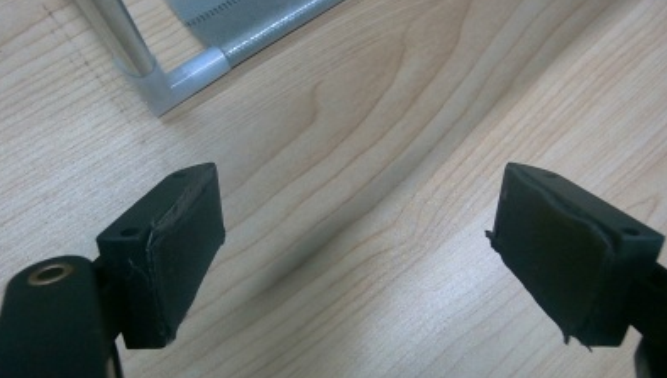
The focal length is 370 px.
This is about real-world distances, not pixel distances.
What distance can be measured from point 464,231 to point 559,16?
12.7 cm

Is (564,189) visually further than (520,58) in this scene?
No

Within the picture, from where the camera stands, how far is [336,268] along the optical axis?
141mm

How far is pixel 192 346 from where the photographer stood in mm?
128

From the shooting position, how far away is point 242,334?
0.13 m

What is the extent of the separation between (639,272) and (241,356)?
11.8cm

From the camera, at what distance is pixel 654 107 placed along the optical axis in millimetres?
181

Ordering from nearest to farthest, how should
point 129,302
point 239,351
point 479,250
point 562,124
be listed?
point 129,302, point 239,351, point 479,250, point 562,124

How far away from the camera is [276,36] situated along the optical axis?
0.519 ft

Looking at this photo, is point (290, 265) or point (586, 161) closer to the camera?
point (290, 265)

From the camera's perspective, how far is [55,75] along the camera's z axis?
0.477 feet

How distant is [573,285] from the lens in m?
0.07

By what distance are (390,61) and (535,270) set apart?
0.11 m

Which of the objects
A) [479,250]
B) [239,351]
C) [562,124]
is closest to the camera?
[239,351]

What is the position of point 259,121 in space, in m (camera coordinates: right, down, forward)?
(-0.030, -0.028, 0.152)

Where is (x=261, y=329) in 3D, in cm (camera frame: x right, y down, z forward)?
(-2.6, 5.1, 13.2)

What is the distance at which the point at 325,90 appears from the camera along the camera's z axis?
0.522 feet

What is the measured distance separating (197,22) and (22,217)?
0.10 meters

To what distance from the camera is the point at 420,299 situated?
14.3 cm

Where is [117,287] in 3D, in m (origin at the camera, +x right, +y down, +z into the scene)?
(-0.042, 0.019, 0.070)

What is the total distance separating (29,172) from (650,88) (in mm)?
279

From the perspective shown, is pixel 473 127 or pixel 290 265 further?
pixel 473 127

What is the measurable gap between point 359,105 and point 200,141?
2.66 inches
